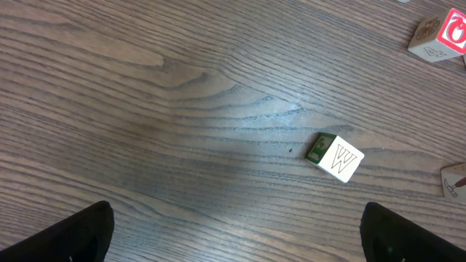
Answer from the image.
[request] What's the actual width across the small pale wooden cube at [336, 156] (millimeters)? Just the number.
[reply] 39
